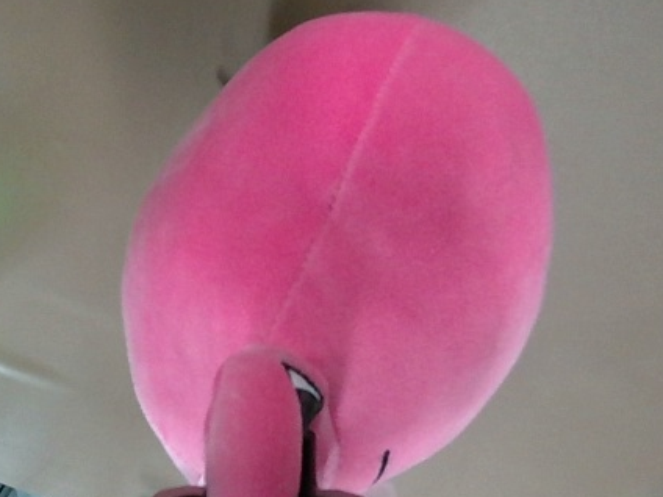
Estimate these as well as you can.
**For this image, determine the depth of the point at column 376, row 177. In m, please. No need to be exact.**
I'd estimate 0.23 m.

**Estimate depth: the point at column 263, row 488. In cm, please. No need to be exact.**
11 cm or so.

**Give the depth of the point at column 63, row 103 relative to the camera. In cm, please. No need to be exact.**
I'd say 56 cm.

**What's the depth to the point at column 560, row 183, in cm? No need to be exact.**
Close to 49 cm.

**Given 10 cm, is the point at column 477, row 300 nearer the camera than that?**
nope

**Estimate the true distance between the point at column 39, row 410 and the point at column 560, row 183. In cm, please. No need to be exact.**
I get 96 cm.

